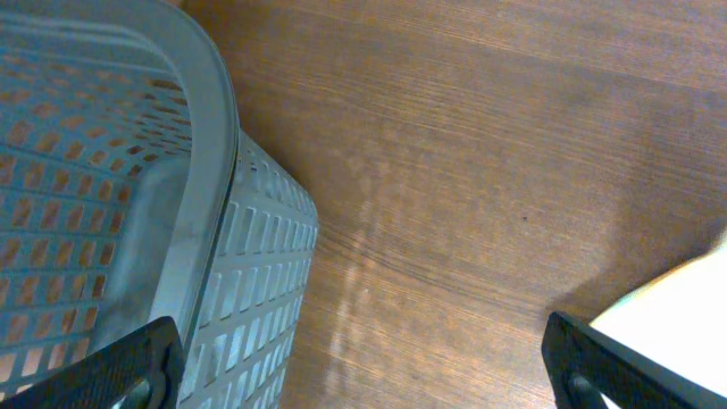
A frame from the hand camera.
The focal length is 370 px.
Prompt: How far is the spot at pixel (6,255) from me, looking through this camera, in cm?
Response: The camera is 31.2 centimetres from the spot at pixel (6,255).

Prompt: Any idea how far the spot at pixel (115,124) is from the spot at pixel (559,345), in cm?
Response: About 38.8 centimetres.

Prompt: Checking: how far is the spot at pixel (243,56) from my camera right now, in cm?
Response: 47.1 centimetres from the camera.

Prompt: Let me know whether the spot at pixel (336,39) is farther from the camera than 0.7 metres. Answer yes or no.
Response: no

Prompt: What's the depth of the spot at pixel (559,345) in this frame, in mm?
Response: 85 millimetres from the camera.

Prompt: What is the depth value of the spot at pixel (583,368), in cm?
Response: Roughly 7.5 centimetres from the viewpoint.

